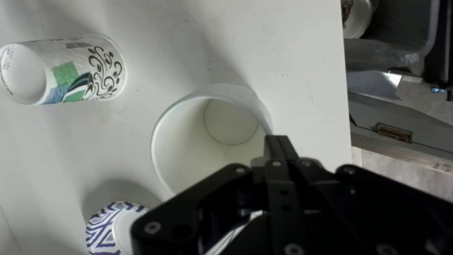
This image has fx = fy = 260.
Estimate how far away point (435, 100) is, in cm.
104.5
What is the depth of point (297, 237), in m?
0.07
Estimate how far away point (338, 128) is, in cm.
32.2
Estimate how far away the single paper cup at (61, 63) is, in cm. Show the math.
Physical size ≈ 6.8 cm
Opposite edges: (59, 39), (65, 102)
Size in the image = √((65 − 59)² + (102 − 39)²) = 63 px
Distance = focal length × physical size / size in the image = 260 × 6.8 / 63 = 28.1 cm
